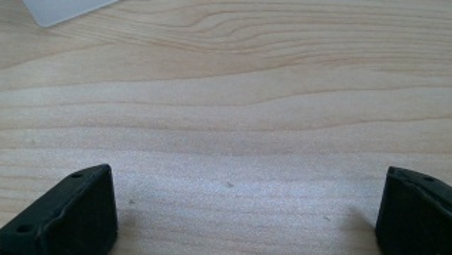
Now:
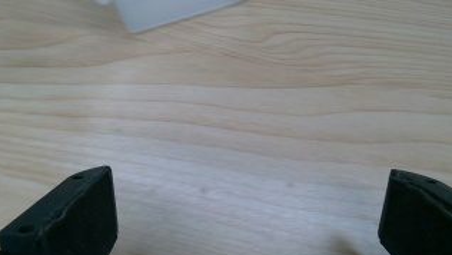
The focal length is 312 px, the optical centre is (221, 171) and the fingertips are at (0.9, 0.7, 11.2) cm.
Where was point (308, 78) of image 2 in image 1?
[245, 62]
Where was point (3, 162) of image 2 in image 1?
out of view
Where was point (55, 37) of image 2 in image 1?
out of view
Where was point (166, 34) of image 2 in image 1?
[83, 25]
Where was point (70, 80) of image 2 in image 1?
out of view
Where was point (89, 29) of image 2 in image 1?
out of view
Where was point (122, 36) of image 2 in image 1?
[33, 31]
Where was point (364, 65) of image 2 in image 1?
[304, 42]
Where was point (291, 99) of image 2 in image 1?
[227, 87]
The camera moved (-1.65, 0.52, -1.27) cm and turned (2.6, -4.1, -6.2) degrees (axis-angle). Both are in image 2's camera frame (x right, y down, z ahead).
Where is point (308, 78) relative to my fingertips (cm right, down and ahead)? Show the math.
Match in image 1: (245, 62)
Lens distortion: small
Corrected for the turn = (245, 62) rotated by (-2.6, 4.1, 6.2) degrees = (278, 81)
Shift in x = 278 − 308 = -30 px
Pixels from centre = 278 − 221 = 57 px
Depth = (focal length × move right − pixels from centre × move ahead) / shift = (312 × (-1.65) − 57 × (-1.27)) / (-30) = (-514.8 − (-72.39)) / (-30) = -442.41 / (-30) = 14.7 cm
Right of the camera = (x − centre x) × depth / focal length = (308 − 221) × 14.7 / 312 = 4.1 cm
Down from the camera = (y − centre y) × depth / focal length = (78 − 171) × 14.7 / 312 = -4.4 cm
Offset = (right, down, depth) − fingertips = (4.1, -4.4, 14.7) − (0.9, 0.7, 11.2) = (3.2, -5.1, 3.5) cm
Would the fingertips close on that exact spot? no
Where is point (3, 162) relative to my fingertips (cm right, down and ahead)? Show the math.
Match in image 1: out of view, so can't triangulate
Depth ≈ 12.5 cm
Right of the camera = (x − centre x) × depth / focal length = (3 − 221) × 12.5 / 312 = -8.7 cm
Down from the camera = (y − centre y) × depth / focal length = (162 − 171) × 12.5 / 312 = -0.4 cm
Offset = (right, down, depth) − fingertips = (-8.7, -0.4, 12.5) − (0.9, 0.7, 11.2) = (-9.6, -1.1, 1.3) cm
Would the fingertips close on that exact spot? no
